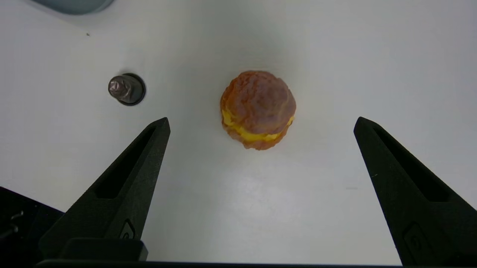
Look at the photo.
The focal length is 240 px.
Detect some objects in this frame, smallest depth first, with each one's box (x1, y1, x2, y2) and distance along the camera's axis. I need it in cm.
1. brown cream puff: [220, 71, 296, 150]; 21.0 cm
2. dark metal bolt: [108, 73, 146, 106]; 23.9 cm

